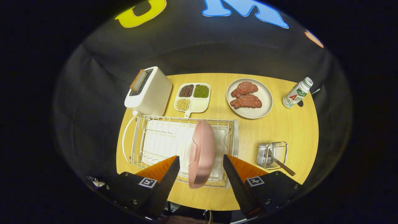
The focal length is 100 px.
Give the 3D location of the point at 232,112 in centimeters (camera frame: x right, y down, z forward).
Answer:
(12.0, -1.4, 39.5)

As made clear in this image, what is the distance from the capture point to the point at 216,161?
0.324 m

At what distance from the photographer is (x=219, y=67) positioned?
1.527ft

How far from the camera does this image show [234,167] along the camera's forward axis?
0.349ft

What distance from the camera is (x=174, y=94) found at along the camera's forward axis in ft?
1.595

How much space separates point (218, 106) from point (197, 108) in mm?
90

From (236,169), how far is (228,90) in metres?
0.376

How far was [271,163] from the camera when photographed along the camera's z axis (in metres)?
0.246

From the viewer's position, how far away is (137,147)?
0.401 meters

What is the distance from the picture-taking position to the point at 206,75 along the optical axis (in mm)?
503

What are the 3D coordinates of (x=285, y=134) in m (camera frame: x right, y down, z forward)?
(0.350, 0.087, 0.312)

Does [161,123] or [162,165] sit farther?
[161,123]

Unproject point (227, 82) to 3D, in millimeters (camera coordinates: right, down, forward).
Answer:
(122, -187, 461)

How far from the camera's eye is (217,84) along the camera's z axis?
1.525ft

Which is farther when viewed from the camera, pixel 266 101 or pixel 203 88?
pixel 203 88

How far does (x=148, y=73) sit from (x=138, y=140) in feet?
1.178

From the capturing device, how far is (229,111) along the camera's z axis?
400 mm

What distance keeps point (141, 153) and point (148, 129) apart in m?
0.140

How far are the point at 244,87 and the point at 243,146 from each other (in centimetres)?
27.8

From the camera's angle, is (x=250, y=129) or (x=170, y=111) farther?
(x=170, y=111)

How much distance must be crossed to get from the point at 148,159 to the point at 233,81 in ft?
1.898
